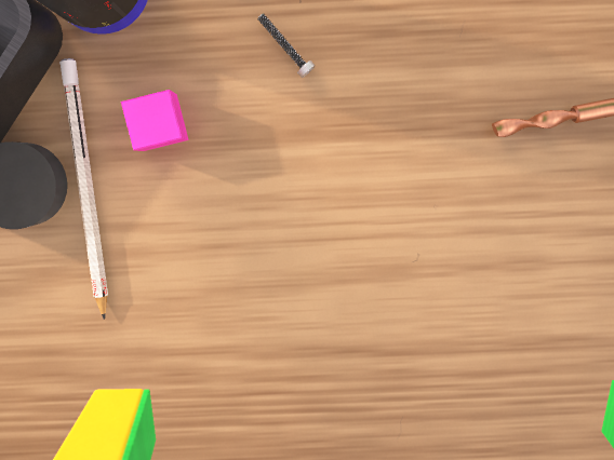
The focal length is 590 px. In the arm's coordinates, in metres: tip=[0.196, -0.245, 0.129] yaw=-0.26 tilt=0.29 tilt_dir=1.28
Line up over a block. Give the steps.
Block: at (155, 120)
Going straight down, the gripper lands at: (308, 242)
Gap right in the image ≈ -0.076 m
Gap up in the image ≈ 0.067 m
Image right, in the arm's axes = (cos(yaw), sin(yaw)) = (cos(-0.26), sin(-0.26)) = (0.966, -0.257)
Image up, in the arm's axes = (-sin(yaw), cos(yaw)) = (0.257, 0.966)
Move = gap right * image right + gap up * image up = -0.076 * (0.966, -0.257) + 0.067 * (0.257, 0.966) = (-0.056, 0.084) m
New position = tip + move = (0.196, -0.245) + (-0.056, 0.084) = (0.140, -0.161) m
Distance to move = sqrt((-0.056)^2 + 0.084^2) = 0.101 m
Already lined up (within 0.02 m)? 0.101 >= 0.02, so no
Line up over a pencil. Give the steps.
Pencil: at (84, 181)
Going straight down, the gripper lands at: (308, 242)
Gap right in the image ≈ -0.117 m
Gap up in the image ≈ 0.037 m
Image right, in the arm's axes = (cos(yaw), sin(yaw)) = (cos(-0.26), sin(-0.26)) = (0.966, -0.257)
Image up, in the arm's axes = (-sin(yaw), cos(yaw)) = (0.257, 0.966)
Move = gap right * image right + gap up * image up = -0.117 * (0.966, -0.257) + 0.037 * (0.257, 0.966) = (-0.104, 0.066) m
New position = tip + move = (0.196, -0.245) + (-0.104, 0.066) = (0.092, -0.179) m
Distance to move = sqrt((-0.104)^2 + 0.066^2) = 0.123 m
Already lined up (within 0.02 m)? 0.123 >= 0.02, so no
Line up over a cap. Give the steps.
Cap: at (17, 185)
Going straight down, the gripper lands at: (308, 242)
Gap right in the image ≈ -0.148 m
Gap up in the image ≈ 0.036 m
Image right, in the arm's axes = (cos(yaw), sin(yaw)) = (cos(-0.26), sin(-0.26)) = (0.966, -0.257)
Image up, in the arm's axes = (-sin(yaw), cos(yaw)) = (0.257, 0.966)
Move = gap right * image right + gap up * image up = -0.148 * (0.966, -0.257) + 0.036 * (0.257, 0.966) = (-0.134, 0.073) m
New position = tip + move = (0.196, -0.245) + (-0.134, 0.073) = (0.062, -0.172) m
Distance to move = sqrt((-0.134)^2 + 0.073^2) = 0.153 m
Already lined up (within 0.02 m)? 0.153 >= 0.02, so no
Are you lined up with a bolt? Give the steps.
Bolt: at (287, 46)
Going straight down, the gripper lands at: (308, 242)
Gap right in the image ≈ -0.009 m
Gap up in the image ≈ 0.103 m
Image right, in the arm's axes = (cos(yaw), sin(yaw)) = (cos(-0.26), sin(-0.26)) = (0.966, -0.257)
Image up, in the arm's axes = (-sin(yaw), cos(yaw)) = (0.257, 0.966)
Move = gap right * image right + gap up * image up = -0.009 * (0.966, -0.257) + 0.103 * (0.257, 0.966) = (0.018, 0.102) m
New position = tip + move = (0.196, -0.245) + (0.018, 0.102) = (0.214, -0.143) m
Distance to move = sqrt(0.018^2 + 0.102^2) = 0.104 m
Lined up (within 0.02 m)? 0.104 >= 0.02, so no
